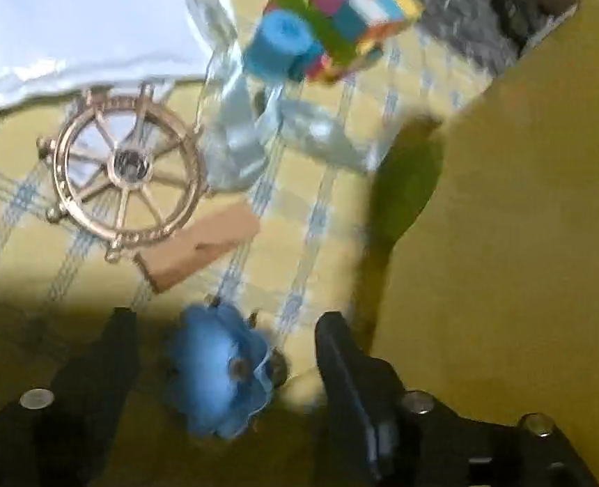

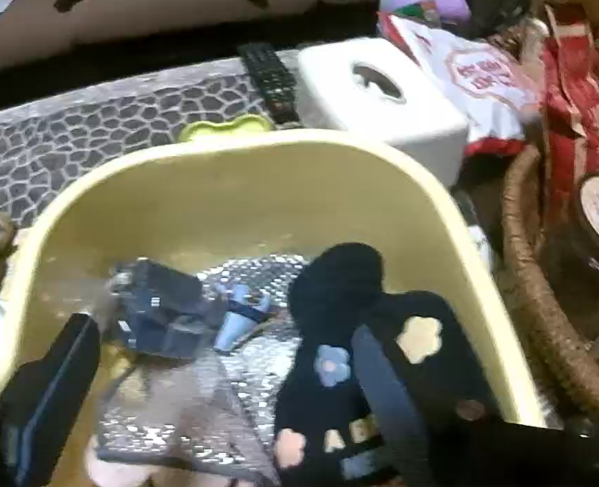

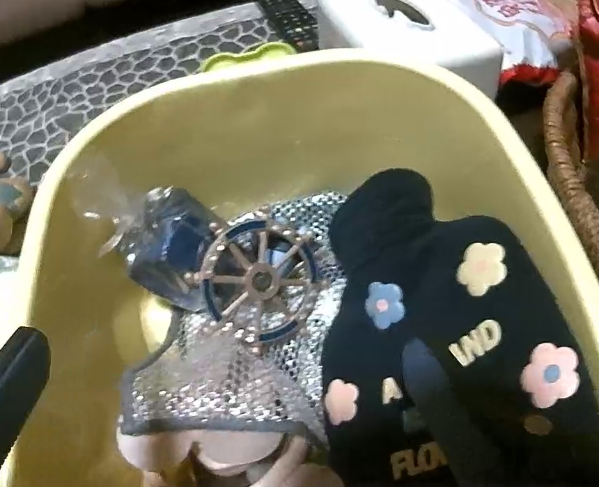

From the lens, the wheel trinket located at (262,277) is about 21.4 cm away.
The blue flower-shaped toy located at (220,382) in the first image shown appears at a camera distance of 12.4 cm.
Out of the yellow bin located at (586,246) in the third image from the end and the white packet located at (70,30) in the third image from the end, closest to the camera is the yellow bin.
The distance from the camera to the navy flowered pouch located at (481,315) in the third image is 14.9 cm.
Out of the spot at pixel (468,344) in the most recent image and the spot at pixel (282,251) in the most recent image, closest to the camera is the spot at pixel (468,344) in the most recent image.
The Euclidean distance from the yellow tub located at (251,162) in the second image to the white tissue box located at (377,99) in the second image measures 17.3 cm.
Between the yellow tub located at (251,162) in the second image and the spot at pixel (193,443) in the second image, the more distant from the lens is the yellow tub located at (251,162) in the second image.
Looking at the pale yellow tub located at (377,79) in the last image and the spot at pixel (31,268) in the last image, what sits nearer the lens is the spot at pixel (31,268) in the last image.
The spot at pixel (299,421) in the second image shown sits 20.4 cm from the camera.
